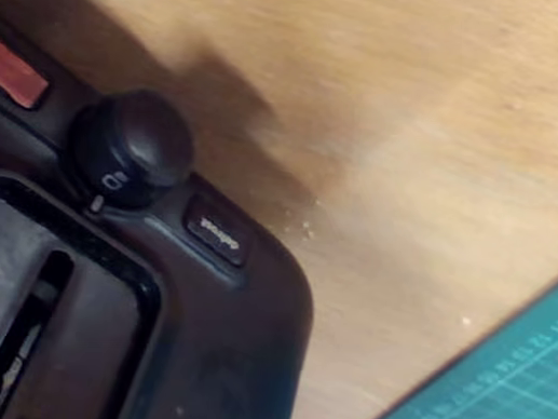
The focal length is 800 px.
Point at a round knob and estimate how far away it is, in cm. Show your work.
Pixel: (133, 139)
Endpoints: (86, 178), (179, 115)
Apparent size = sqrt((179 - 86)^2 + (178 - 115)^2) = 112 px
Actual size ≈ 3.9 cm
Distance from the camera = focal length * actual size / apparent size = 800 * 3.9 / 112 = 27.9 cm
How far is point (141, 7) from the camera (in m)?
0.309
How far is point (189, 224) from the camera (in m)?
0.296
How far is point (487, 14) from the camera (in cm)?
28.1
